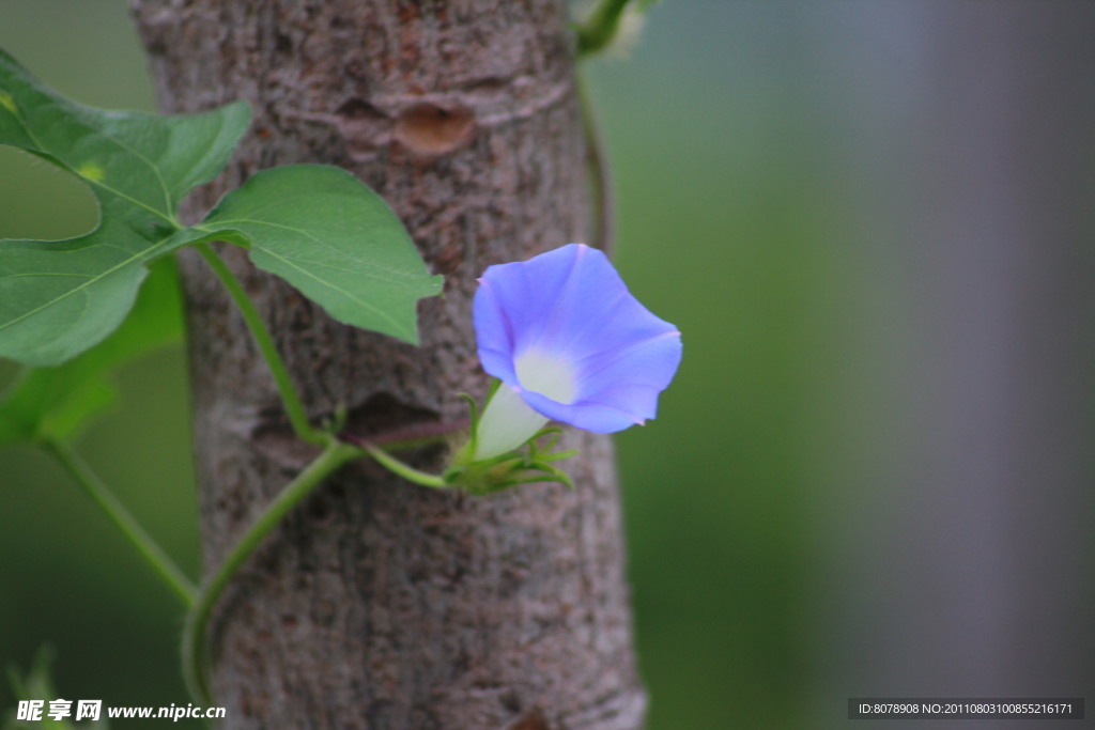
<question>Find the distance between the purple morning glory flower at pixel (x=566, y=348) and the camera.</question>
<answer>That's 26.1 cm.</answer>
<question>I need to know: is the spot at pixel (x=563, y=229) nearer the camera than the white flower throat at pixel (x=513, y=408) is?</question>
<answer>nope</answer>
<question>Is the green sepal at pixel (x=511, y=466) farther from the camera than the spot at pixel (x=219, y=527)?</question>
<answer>nope</answer>
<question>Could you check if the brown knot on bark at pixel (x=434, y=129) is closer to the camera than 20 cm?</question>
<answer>nope</answer>
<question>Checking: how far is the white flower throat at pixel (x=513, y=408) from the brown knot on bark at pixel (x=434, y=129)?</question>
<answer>Somewhere around 7.4 cm.</answer>
